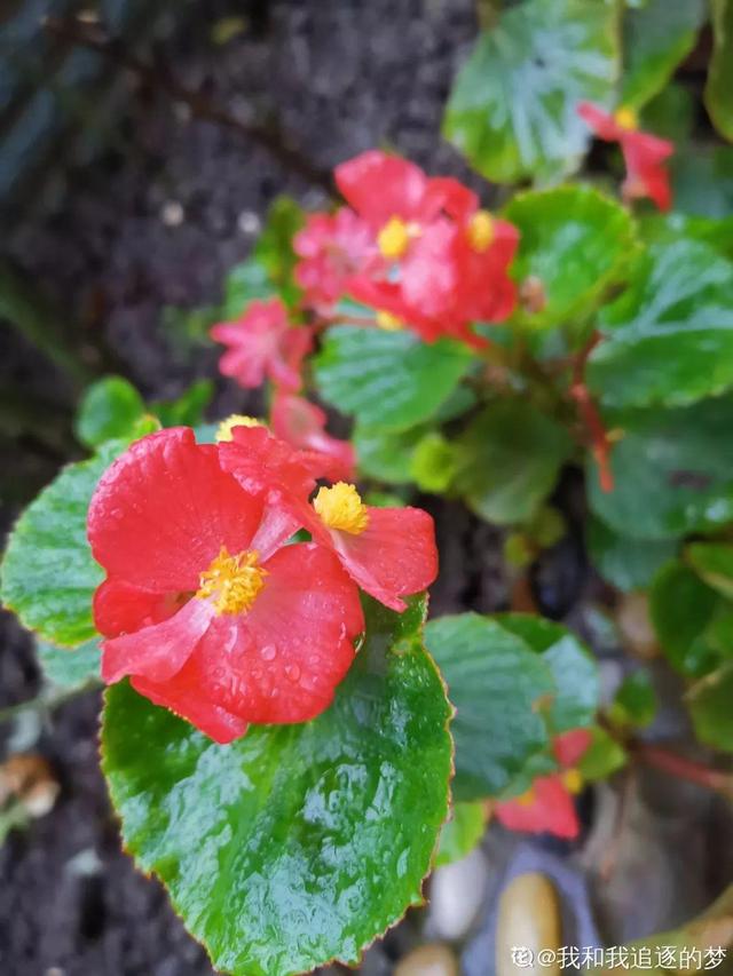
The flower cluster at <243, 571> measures 4.9 centimetres across.
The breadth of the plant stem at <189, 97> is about 0.4 centimetres.
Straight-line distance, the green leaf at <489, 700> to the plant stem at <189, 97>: 18.9 centimetres.
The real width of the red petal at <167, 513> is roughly 2.3 centimetres.
